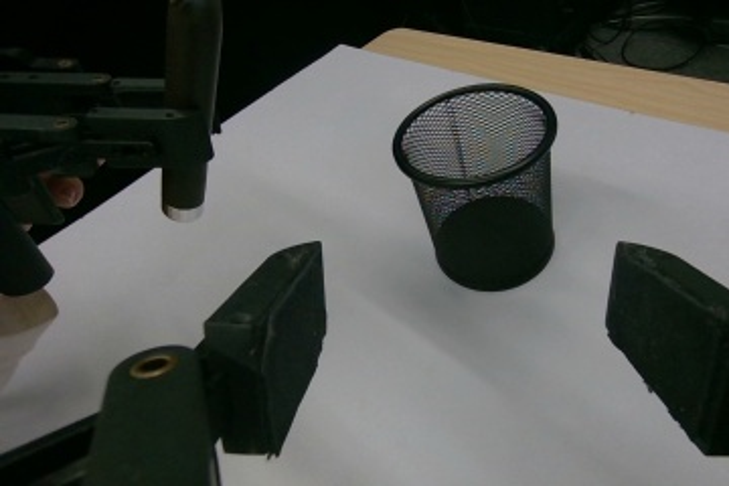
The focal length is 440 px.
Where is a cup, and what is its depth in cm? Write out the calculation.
Pixel: (474, 136)
Opposite edges: (474, 86), (474, 288)
Apparent span = 288 - 86 = 202 px
Physical span ≈ 12.6 cm
Depth = focal length * physical span / apparent span = 440 * 12.6 / 202 = 27.4 cm
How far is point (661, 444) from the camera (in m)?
0.208
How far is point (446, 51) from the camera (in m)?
0.556
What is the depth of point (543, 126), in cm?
24.3
